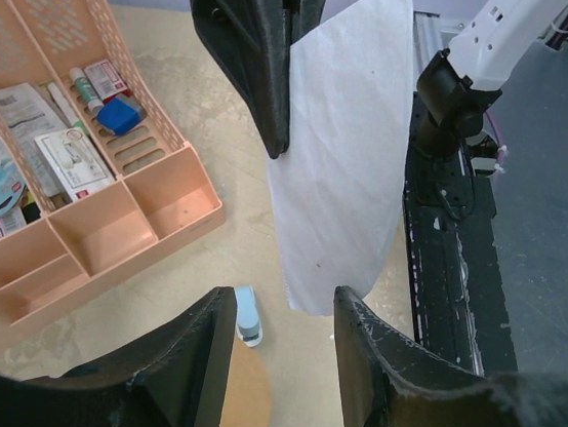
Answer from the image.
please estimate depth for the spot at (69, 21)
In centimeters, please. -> 53.4
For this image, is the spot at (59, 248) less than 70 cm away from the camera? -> yes
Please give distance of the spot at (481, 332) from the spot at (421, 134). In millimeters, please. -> 267
